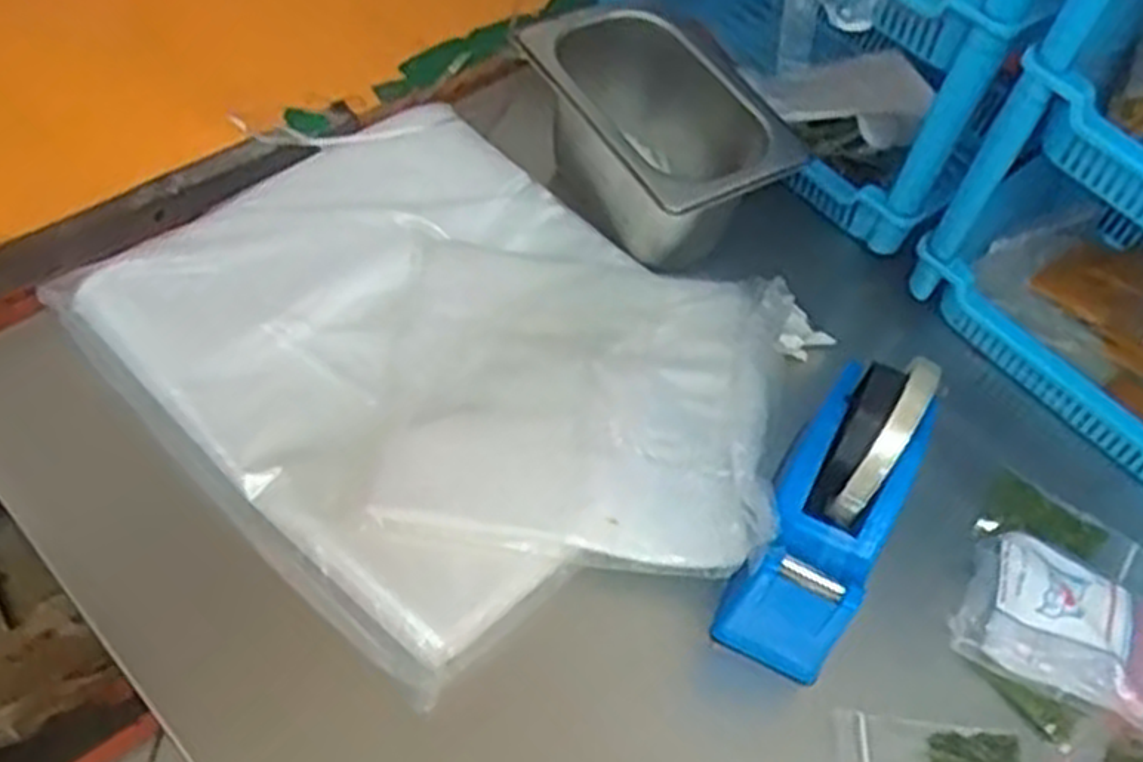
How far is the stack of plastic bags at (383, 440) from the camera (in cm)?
59.2
